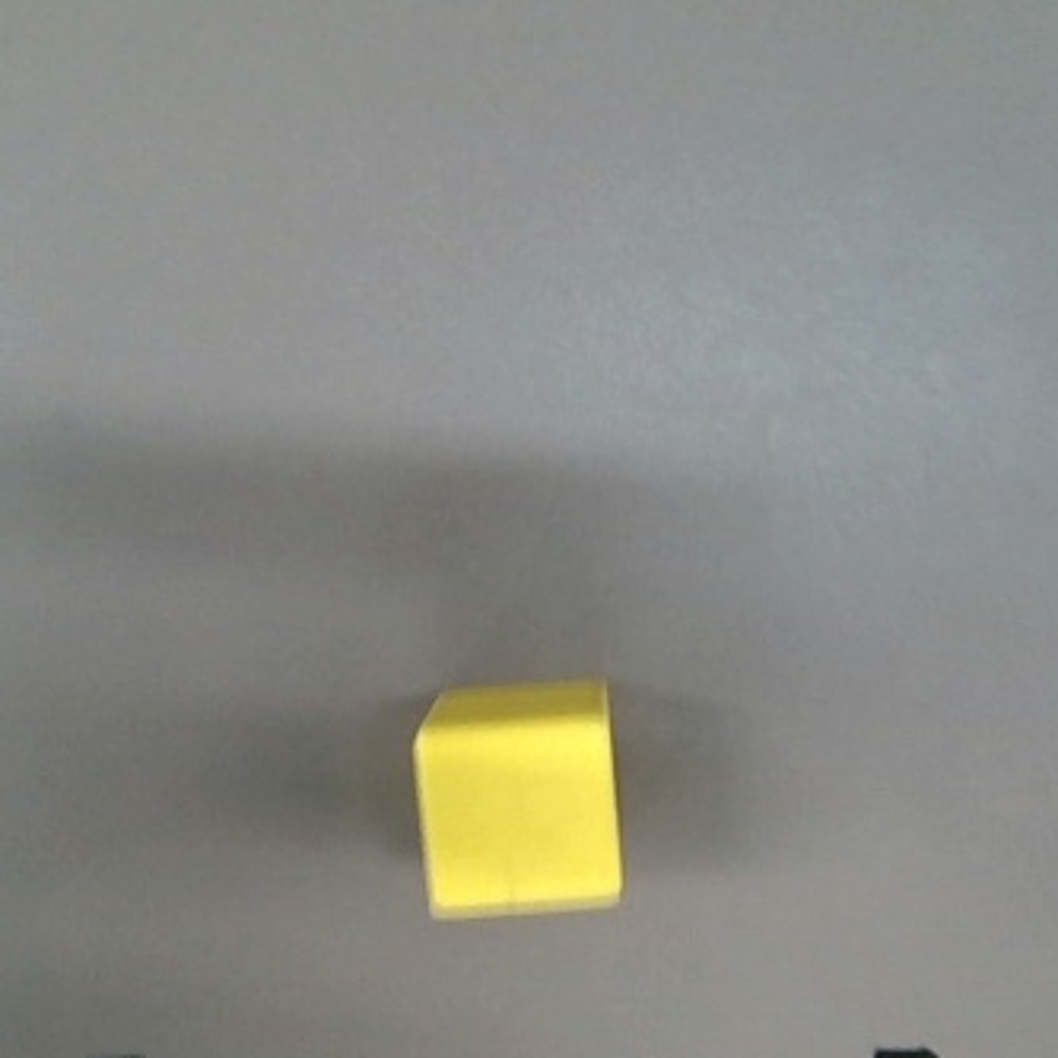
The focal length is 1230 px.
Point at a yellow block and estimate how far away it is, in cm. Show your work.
Location: (509, 757)
Opposite edges: (421, 806), (614, 791)
Size in the image = √((614 − 421)² + (806 − 791)²) = 194 px
Real size ≈ 4.8 cm
Distance = focal length × real size / size in the image = 1230 × 4.8 / 194 = 30.4 cm
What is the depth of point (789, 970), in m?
0.367
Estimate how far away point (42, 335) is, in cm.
34.0
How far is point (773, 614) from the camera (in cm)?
35.0
